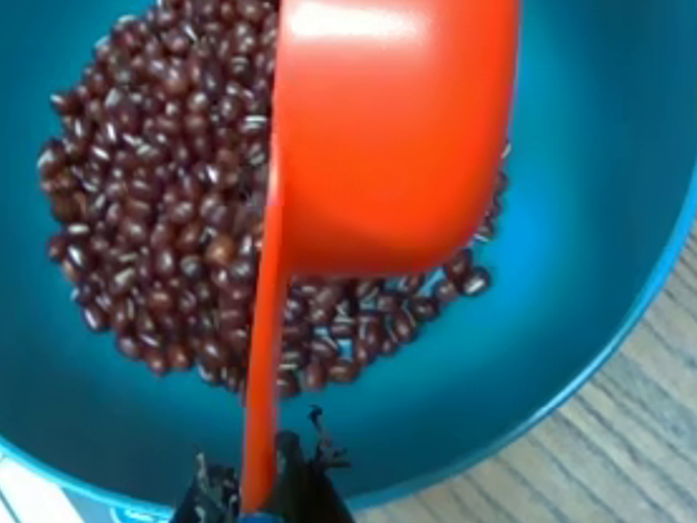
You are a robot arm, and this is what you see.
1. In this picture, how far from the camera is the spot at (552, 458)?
0.226 metres
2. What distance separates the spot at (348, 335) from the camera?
0.197 metres
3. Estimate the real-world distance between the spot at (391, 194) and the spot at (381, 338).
0.097 metres
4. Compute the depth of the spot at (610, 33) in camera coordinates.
0.174 metres
